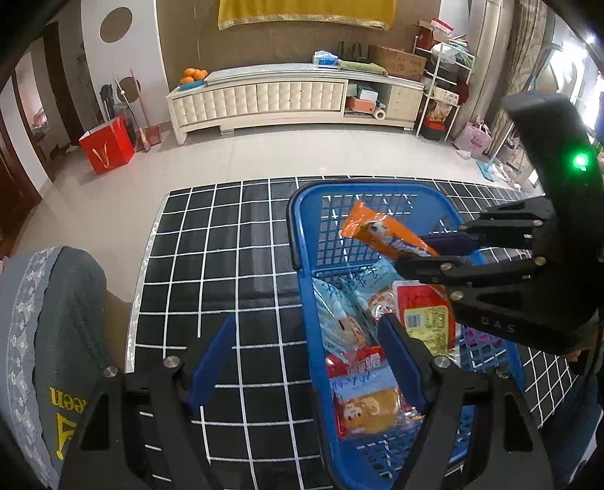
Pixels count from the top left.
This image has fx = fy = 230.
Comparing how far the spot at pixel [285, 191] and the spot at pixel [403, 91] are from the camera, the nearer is the spot at pixel [285, 191].
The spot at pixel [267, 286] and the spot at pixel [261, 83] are 133.9 cm apart.
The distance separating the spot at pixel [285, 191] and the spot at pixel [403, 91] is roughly 147.6 cm.
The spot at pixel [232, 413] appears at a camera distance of 20.3 cm.
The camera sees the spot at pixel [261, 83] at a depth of 109.3 cm.
